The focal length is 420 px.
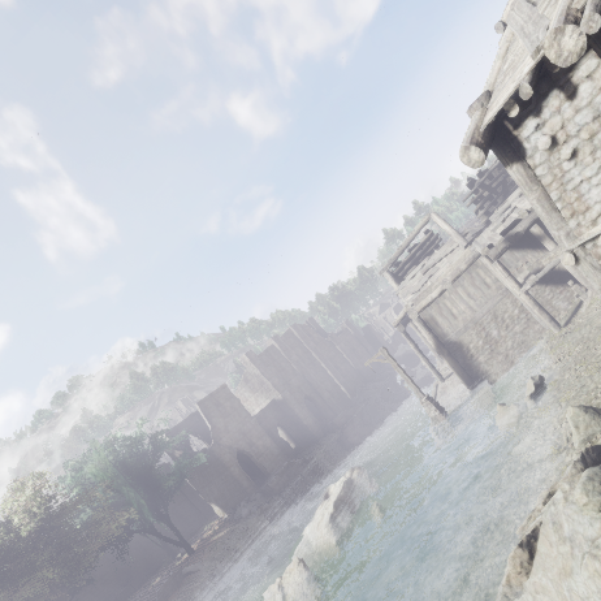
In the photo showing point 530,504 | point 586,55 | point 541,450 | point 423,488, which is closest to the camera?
point 586,55

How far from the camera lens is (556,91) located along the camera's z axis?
684 cm

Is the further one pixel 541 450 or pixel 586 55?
pixel 541 450

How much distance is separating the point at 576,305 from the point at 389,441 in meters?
16.0

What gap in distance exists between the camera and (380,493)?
21.3 m

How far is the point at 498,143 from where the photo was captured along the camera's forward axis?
816cm

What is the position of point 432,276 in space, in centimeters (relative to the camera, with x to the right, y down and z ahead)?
(764, -130, 2333)

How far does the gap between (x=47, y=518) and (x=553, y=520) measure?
2801 centimetres

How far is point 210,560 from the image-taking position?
29.5 meters

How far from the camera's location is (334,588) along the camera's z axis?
15727mm

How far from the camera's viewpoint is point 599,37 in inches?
227

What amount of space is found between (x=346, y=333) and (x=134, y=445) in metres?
34.4

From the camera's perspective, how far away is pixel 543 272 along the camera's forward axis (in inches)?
734

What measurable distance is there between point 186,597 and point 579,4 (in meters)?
32.6

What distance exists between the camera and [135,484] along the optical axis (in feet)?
109

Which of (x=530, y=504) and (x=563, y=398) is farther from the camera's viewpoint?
(x=563, y=398)

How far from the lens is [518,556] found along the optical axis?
711 cm

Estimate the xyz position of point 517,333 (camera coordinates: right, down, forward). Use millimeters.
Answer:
(11731, 1826, 21310)

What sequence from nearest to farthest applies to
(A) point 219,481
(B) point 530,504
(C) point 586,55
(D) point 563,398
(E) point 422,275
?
(C) point 586,55 → (B) point 530,504 → (D) point 563,398 → (E) point 422,275 → (A) point 219,481

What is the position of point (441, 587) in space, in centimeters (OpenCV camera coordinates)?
(381, 774, 1026)

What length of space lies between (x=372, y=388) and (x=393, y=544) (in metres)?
37.8

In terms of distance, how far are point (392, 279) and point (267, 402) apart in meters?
26.7

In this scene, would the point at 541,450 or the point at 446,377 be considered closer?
the point at 541,450
